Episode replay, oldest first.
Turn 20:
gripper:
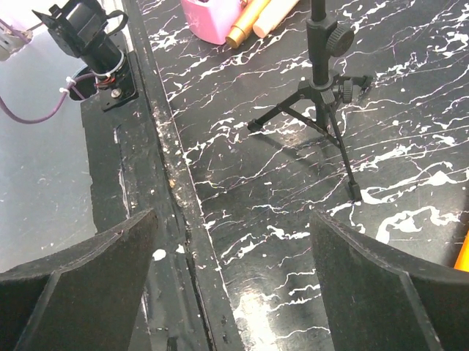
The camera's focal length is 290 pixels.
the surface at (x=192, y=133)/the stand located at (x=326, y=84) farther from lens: surface at (x=192, y=133)
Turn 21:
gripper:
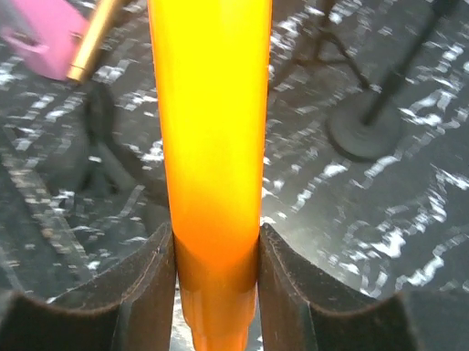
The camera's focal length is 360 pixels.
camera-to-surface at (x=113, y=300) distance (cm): 7
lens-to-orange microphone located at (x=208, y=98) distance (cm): 9
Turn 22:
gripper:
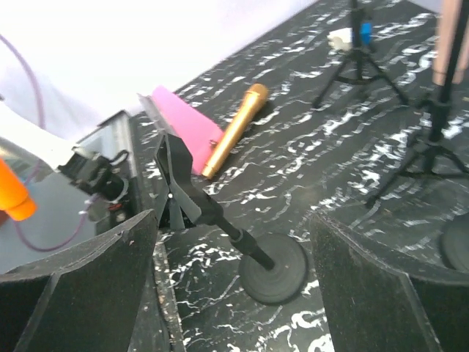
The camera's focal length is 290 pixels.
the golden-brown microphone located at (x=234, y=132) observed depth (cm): 60
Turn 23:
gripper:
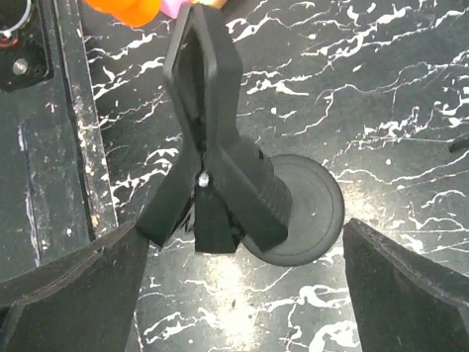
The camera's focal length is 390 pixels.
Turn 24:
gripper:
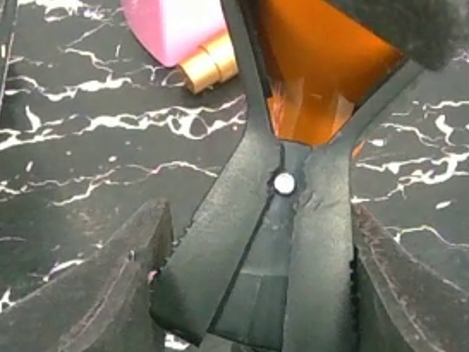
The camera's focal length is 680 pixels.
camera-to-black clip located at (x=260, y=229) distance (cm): 12
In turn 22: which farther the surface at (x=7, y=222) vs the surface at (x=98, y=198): surface at (x=7, y=222)
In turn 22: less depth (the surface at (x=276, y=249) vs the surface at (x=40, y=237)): surface at (x=276, y=249)
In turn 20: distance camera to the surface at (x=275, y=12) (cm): 44
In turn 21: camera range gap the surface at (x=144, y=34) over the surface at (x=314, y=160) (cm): 8
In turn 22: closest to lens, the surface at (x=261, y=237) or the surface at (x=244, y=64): surface at (x=261, y=237)
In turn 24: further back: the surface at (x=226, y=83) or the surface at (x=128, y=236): surface at (x=226, y=83)
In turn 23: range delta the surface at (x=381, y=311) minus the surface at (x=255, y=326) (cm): -27
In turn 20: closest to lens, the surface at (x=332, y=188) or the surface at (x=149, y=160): surface at (x=332, y=188)
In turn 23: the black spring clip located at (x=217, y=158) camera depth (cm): 12
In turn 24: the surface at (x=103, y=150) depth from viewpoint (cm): 45
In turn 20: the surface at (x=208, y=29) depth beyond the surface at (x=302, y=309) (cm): 18
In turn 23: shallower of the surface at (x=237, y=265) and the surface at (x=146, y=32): surface at (x=237, y=265)
